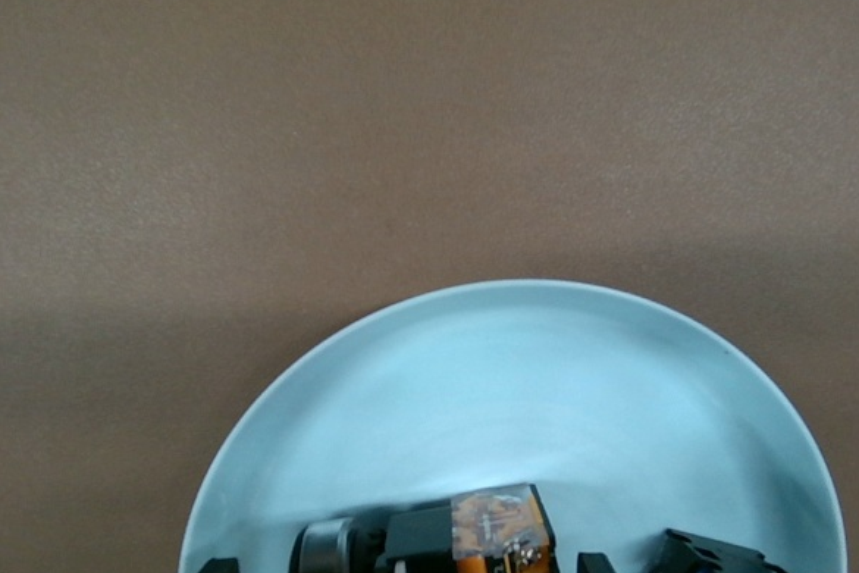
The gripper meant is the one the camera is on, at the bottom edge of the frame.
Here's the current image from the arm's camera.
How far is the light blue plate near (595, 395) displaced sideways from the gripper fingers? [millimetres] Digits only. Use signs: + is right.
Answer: 53
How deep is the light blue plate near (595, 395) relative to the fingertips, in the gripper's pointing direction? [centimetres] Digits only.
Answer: 0.6
